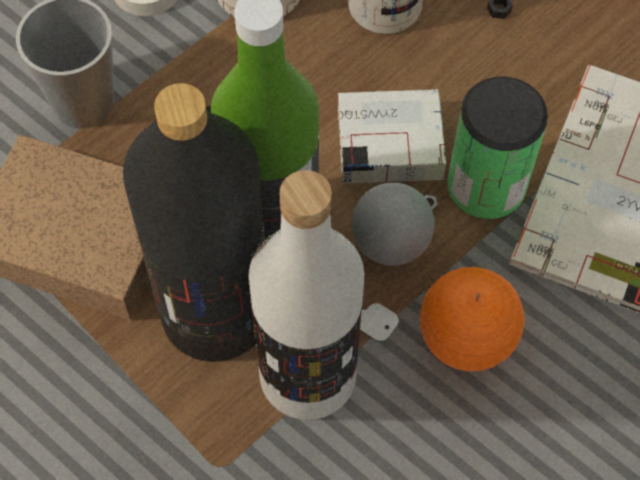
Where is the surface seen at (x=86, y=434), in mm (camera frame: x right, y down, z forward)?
(-180, 150, 1010)

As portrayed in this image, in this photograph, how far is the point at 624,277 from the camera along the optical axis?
1057mm

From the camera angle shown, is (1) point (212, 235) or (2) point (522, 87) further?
(2) point (522, 87)

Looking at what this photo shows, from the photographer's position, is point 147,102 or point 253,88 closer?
point 253,88

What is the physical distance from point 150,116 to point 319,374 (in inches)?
12.76

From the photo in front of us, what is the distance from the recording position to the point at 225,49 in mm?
1166

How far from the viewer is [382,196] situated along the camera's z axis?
1.03 meters

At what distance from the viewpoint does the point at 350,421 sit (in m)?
1.02

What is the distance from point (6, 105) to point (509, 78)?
1.437ft

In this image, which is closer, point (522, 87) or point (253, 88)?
point (253, 88)

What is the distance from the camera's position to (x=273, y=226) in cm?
100.3

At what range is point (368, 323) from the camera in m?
1.05

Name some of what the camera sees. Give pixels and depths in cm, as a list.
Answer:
- key (378, 322): 104.8 cm
- bottle (197, 223): 82.4 cm

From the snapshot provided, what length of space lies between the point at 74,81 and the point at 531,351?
1.386 feet

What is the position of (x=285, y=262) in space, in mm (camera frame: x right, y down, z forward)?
(-21, 14, 818)

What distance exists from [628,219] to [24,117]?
52.0 cm

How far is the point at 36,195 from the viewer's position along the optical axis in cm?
105.3

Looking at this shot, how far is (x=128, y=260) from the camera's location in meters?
1.03
